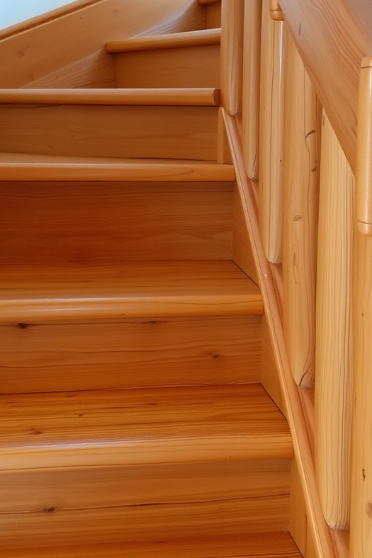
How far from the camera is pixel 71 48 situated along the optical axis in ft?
8.30

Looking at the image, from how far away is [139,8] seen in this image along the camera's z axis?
8.56 ft

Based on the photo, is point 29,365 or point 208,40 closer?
point 29,365

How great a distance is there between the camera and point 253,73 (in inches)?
59.5

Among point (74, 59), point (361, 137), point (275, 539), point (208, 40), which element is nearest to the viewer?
point (361, 137)

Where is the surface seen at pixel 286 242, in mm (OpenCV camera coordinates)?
(168, -62, 1273)

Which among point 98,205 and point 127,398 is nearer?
point 127,398

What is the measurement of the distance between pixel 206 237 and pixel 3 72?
114cm

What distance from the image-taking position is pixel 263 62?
4.61 feet

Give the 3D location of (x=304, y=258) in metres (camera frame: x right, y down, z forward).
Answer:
(0.19, -0.03, 1.20)

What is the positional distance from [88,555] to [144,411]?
0.25 metres

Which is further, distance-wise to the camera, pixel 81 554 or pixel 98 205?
pixel 98 205

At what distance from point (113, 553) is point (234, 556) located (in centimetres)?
19

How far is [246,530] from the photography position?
4.28 feet

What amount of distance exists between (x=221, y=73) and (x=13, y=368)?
836mm

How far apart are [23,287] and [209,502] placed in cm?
52

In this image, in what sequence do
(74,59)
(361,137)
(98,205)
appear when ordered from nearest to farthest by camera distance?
1. (361,137)
2. (98,205)
3. (74,59)

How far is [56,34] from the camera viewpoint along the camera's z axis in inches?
98.4

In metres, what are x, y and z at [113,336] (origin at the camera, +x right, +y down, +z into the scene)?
(-0.14, 0.10, 1.41)

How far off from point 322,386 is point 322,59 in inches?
17.9

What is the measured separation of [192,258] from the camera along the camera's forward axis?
5.60ft

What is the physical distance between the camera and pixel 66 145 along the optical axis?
6.53 feet

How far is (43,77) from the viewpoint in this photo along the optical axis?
251 cm
